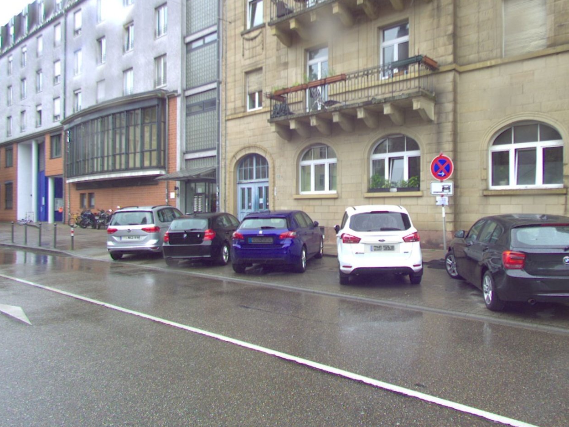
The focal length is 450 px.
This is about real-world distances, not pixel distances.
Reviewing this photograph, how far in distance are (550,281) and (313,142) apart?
11.8 m

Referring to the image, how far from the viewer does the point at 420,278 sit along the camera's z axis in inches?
338

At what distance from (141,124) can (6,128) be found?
25.6 metres

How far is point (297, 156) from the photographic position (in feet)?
58.1

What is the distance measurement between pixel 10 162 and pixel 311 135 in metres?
38.3

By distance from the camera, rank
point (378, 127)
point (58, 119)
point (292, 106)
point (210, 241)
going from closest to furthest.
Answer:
point (210, 241)
point (378, 127)
point (292, 106)
point (58, 119)

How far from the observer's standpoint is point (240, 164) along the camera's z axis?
21.0 metres

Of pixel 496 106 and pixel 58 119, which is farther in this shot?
pixel 58 119

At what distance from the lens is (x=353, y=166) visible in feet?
51.9

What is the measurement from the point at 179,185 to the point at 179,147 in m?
1.92

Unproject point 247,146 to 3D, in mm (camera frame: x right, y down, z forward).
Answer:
(-1607, -2895, 20168)

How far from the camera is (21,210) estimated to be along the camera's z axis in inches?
1643

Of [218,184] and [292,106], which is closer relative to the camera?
[292,106]

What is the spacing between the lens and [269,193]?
1933cm

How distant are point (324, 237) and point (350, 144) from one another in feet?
11.0

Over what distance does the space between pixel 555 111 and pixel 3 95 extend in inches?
1857

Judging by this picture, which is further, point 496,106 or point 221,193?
point 221,193

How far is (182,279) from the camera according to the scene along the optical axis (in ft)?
38.3

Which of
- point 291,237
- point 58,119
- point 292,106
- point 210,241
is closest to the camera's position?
point 291,237

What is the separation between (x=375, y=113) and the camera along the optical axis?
14.9 meters

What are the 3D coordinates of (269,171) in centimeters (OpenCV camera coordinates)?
(-61, -174, 1932)

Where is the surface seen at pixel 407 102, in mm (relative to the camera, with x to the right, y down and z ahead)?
(3776, -3291, 13675)

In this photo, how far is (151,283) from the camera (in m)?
13.9
